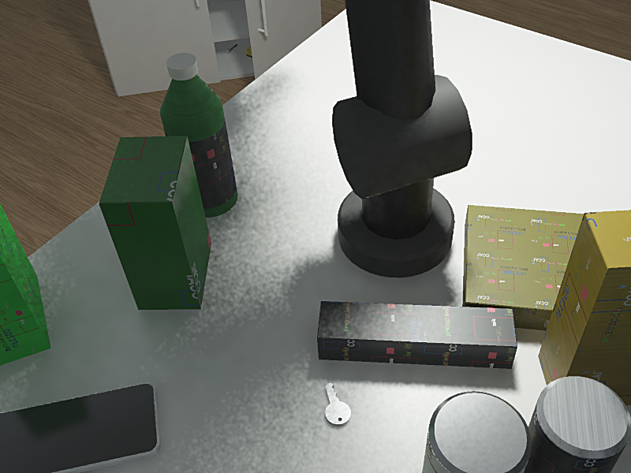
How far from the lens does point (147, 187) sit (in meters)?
0.65

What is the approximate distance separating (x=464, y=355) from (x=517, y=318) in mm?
73

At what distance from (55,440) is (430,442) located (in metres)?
0.34

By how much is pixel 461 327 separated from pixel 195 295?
0.27 m

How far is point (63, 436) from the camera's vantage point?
2.130 feet

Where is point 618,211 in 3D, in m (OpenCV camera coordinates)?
(0.230, -0.019, 0.547)

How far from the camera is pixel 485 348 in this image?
0.66m

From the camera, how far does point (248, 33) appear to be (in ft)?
8.27

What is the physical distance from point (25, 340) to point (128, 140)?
0.22 m

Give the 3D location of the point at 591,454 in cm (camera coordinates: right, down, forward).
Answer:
(19.1, 15.1, 49.8)

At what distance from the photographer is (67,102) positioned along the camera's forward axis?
8.473 feet

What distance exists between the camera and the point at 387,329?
0.68 metres

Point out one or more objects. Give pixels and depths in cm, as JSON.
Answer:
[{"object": "bottle", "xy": [203, 131], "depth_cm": 75.3}, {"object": "key", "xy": [336, 408], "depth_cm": 66.1}, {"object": "box", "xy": [416, 334], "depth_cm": 67.2}]

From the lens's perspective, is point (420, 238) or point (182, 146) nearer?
point (182, 146)

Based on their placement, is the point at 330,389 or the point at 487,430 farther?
the point at 330,389

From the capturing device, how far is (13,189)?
2.28 m

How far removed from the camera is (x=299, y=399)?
67.3 centimetres

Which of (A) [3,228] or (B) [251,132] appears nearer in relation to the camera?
(A) [3,228]
